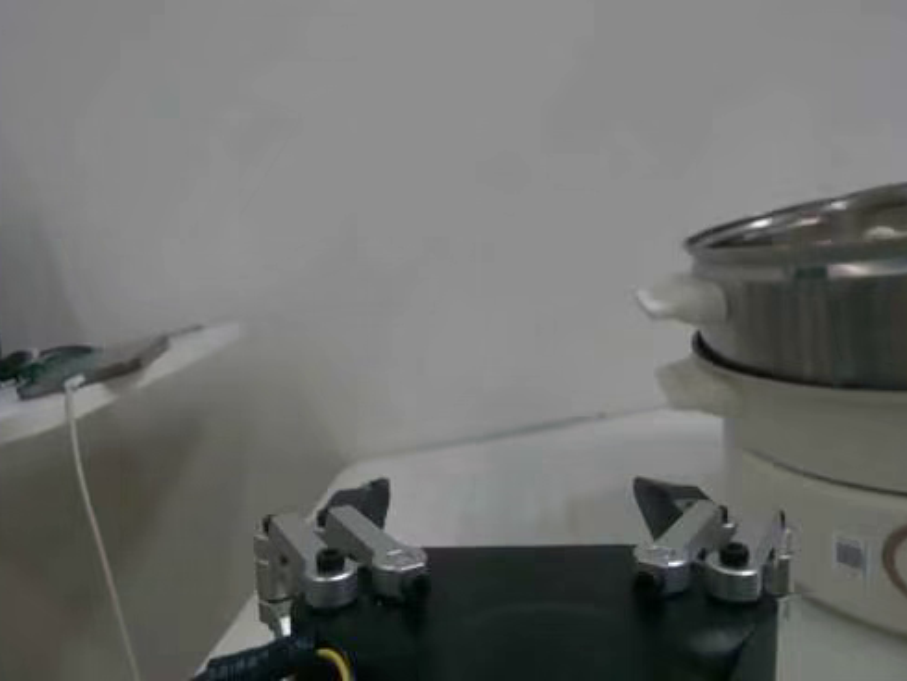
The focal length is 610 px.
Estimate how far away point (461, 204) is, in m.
0.71
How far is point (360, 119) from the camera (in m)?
0.70
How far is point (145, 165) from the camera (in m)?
0.73
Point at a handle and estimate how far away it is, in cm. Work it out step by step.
Pixel: (687, 298)
Edges: (637, 298), (724, 298)
Span in pixels = 724 − 637 = 87 px
Physical span ≈ 5.5 cm
Distance from the camera = focal length × physical span ÷ span in pixels = 610 × 5.5 ÷ 87 = 38.6 cm
